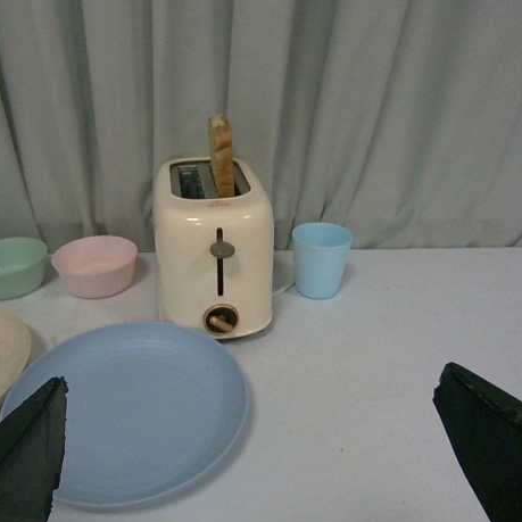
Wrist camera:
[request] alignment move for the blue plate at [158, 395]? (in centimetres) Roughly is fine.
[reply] left 5 and down 26
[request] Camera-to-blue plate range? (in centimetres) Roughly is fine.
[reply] 46
